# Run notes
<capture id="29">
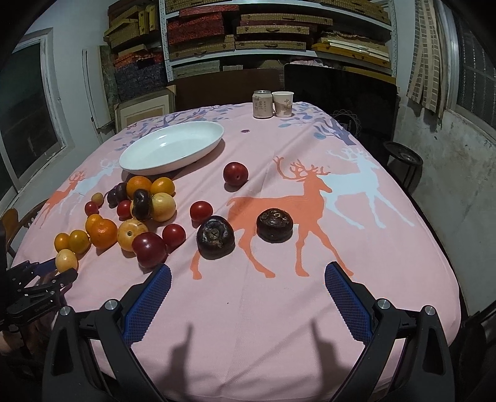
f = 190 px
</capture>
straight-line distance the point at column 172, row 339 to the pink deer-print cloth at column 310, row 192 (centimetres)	26.0
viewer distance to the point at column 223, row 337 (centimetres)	13.7
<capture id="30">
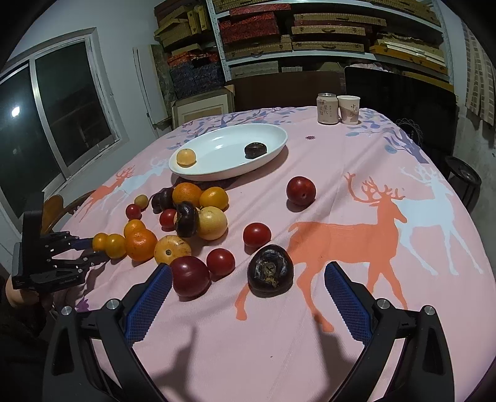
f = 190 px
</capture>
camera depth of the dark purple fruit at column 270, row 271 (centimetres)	16.4
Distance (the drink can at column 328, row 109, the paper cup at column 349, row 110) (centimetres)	6.7
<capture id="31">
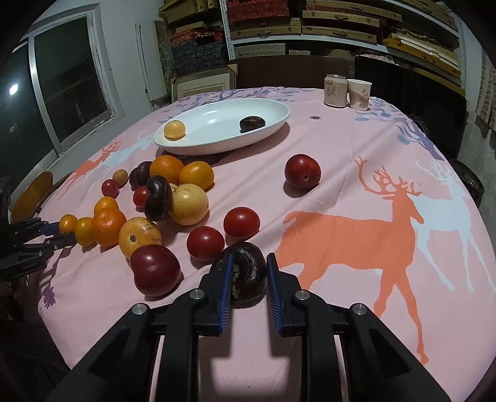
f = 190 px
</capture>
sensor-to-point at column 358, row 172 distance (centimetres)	19.5
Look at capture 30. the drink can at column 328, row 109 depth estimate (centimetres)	45.4
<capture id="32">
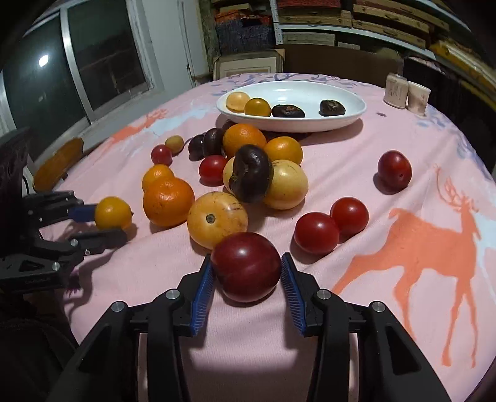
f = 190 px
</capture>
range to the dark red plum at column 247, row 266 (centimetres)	9.3
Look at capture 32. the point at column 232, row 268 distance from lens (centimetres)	9.4
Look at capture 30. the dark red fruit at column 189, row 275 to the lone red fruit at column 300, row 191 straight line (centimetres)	16.0
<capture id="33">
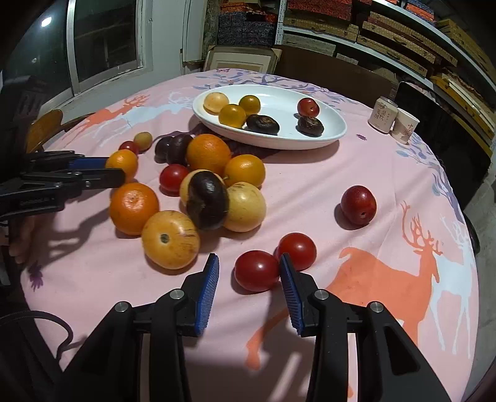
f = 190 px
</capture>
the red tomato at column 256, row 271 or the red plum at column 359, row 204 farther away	red plum
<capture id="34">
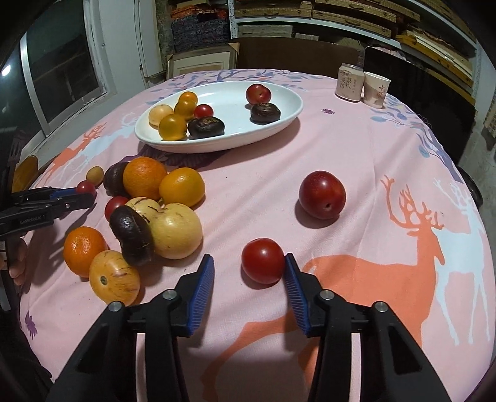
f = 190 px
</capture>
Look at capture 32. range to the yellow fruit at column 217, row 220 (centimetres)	12.3
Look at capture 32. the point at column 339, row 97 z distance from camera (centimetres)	29.5
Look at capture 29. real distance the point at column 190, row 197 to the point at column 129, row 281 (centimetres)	15.5
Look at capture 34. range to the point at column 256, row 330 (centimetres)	10.1
